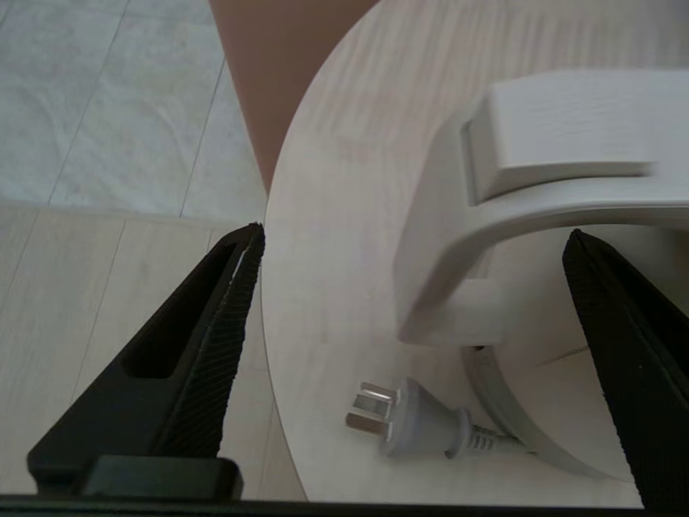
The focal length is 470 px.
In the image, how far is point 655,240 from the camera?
0.101m

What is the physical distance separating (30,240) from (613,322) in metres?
1.315

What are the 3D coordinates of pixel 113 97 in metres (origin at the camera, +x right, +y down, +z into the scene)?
(-0.614, -0.431, 1.291)

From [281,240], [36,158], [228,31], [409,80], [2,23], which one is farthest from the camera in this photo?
[2,23]

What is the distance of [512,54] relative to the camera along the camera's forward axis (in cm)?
32.4

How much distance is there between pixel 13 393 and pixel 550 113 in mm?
1241

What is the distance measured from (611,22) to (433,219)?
1.128ft

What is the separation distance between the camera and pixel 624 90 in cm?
7.8

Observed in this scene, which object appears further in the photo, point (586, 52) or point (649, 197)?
point (586, 52)

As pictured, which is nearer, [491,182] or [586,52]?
[491,182]

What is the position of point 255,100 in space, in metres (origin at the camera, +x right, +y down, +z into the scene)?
(-0.130, -0.234, 0.707)

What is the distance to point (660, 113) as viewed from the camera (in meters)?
0.078

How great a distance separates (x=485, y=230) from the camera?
3.25 inches

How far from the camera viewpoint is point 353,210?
10.86 inches

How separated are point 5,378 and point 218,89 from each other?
2.812 feet

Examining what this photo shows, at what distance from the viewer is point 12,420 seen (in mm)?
1011

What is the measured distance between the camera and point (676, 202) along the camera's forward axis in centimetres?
7.3

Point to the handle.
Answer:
[461, 287]
